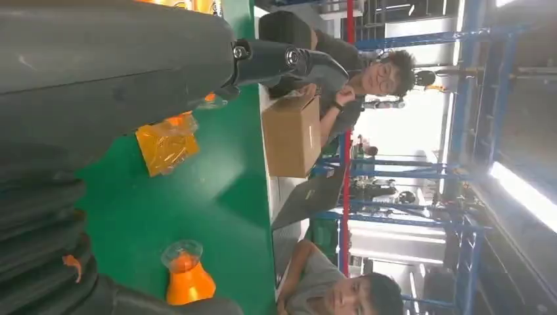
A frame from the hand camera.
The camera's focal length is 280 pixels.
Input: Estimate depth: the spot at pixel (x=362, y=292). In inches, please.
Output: 32.9 in
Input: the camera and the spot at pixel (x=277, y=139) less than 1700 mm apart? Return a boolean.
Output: true
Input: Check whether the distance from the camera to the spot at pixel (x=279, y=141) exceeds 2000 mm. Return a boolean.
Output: false
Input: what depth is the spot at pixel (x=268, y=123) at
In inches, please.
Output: 32.3 in
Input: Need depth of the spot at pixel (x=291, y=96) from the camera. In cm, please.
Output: 93.5 cm
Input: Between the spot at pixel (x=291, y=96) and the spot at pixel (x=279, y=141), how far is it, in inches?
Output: 7.5 in
